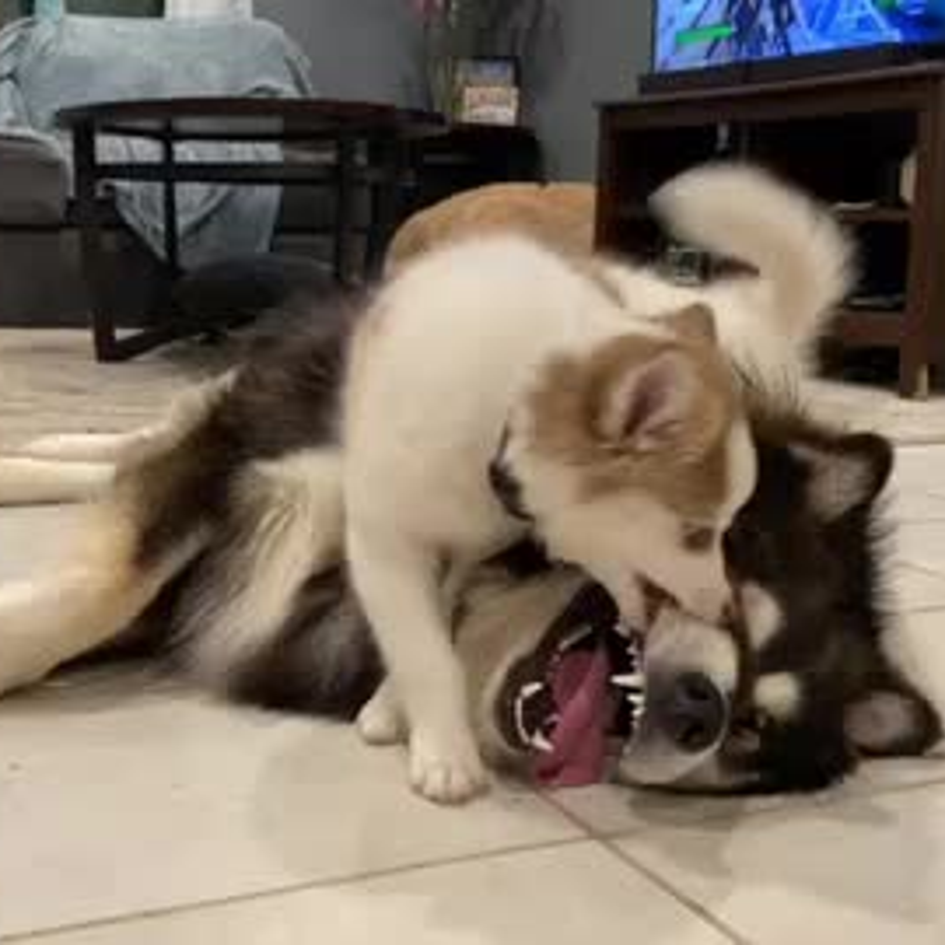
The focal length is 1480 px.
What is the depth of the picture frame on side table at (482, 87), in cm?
637.9
